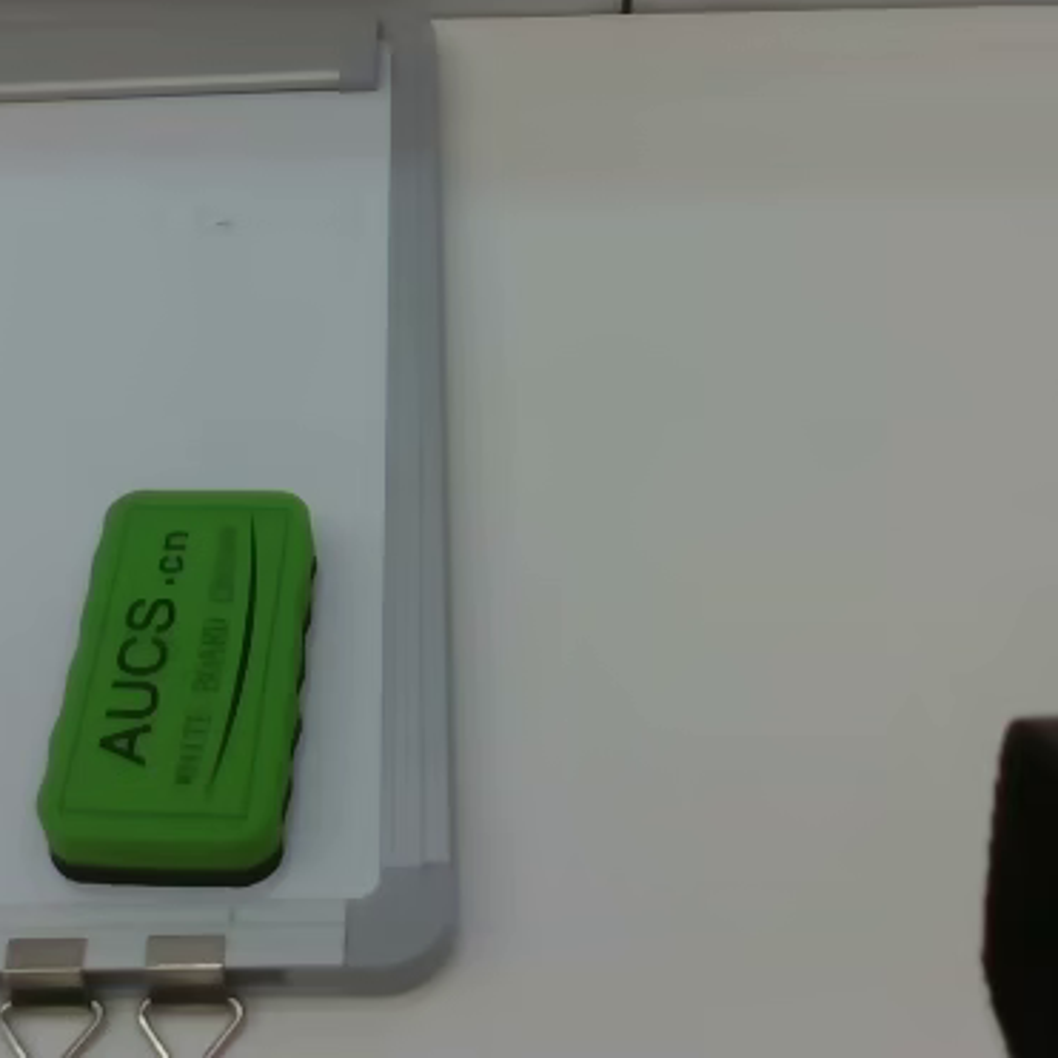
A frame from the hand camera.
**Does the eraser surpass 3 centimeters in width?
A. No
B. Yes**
B

